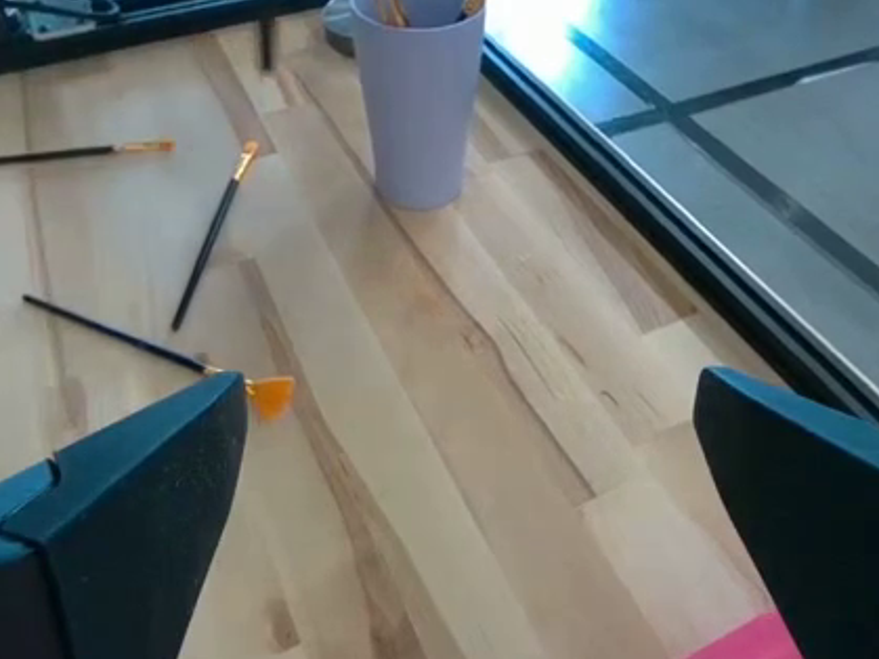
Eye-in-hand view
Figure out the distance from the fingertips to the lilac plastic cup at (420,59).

approx 29.0 centimetres

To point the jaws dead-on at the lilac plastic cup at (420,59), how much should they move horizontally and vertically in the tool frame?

left 1.3 centimetres / up 4.1 centimetres

